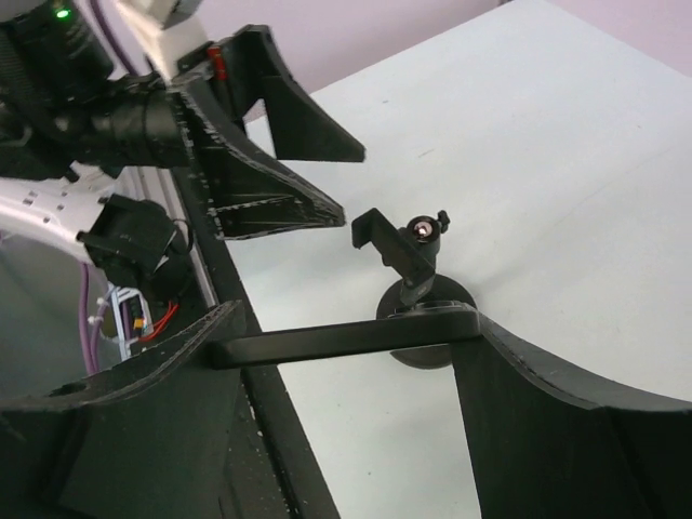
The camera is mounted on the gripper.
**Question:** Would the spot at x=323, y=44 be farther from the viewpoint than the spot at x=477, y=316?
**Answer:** Yes.

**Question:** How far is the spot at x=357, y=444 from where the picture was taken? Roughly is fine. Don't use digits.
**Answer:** Four hundred twenty-two millimetres.

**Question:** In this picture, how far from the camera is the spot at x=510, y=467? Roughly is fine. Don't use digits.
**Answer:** Ninety-one millimetres.

